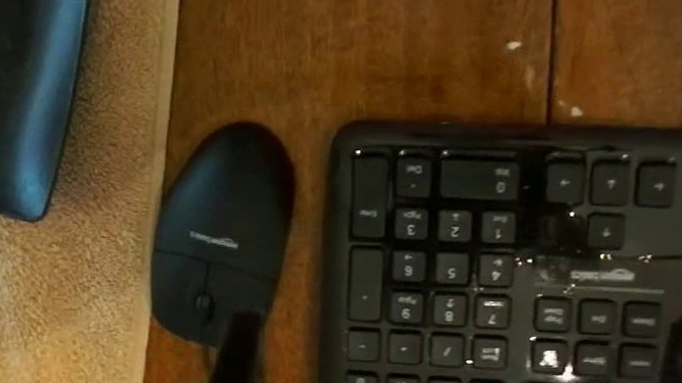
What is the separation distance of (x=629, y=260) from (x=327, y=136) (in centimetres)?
14.3

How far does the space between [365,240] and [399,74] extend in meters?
0.076

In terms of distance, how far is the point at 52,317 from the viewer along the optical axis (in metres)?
0.367

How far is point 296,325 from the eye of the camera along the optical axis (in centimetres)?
36.0

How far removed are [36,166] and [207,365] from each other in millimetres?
123

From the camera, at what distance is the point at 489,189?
32.7 centimetres

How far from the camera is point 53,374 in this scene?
37.1cm

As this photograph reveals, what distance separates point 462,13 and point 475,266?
0.362ft

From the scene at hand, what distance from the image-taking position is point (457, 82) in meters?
0.341

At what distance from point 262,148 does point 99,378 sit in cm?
14.6

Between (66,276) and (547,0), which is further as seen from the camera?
(66,276)

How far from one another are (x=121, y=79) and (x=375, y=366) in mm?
176

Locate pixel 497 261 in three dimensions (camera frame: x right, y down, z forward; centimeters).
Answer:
(6.8, 3.1, 32.8)

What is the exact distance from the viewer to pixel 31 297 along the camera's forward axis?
1.196 ft

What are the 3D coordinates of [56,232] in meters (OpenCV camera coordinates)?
(-0.139, 0.020, 0.362)

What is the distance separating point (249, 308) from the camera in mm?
338

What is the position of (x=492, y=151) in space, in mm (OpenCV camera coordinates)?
(65, -17, 330)

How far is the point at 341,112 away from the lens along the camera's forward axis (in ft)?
1.139

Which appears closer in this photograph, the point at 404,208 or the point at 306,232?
the point at 404,208

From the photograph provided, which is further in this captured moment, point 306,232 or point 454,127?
point 306,232

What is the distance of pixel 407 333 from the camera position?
33.3 centimetres
